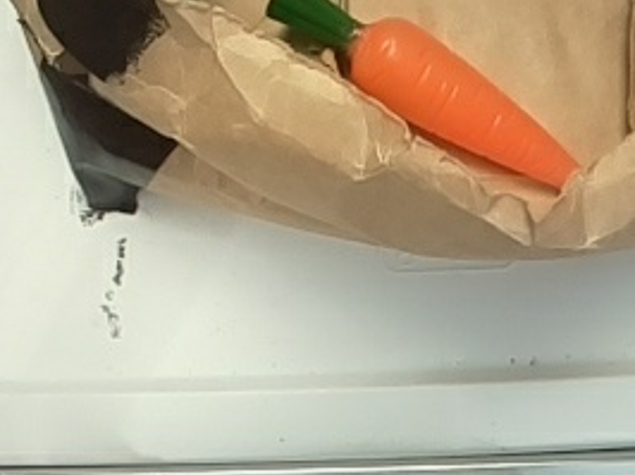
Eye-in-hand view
distance camera to the white lid at pixel (442, 337) ... 28.2 centimeters.
distance from camera to point (543, 60) ... 28.2 centimeters.
point (96, 435) distance to camera ... 28.6 centimeters.
lens-to-point (399, 103) distance ... 26.2 centimeters.
point (206, 342) to the white lid at pixel (442, 337) straight line ... 8.5 centimeters.
point (206, 342) distance to camera ... 28.7 centimeters.
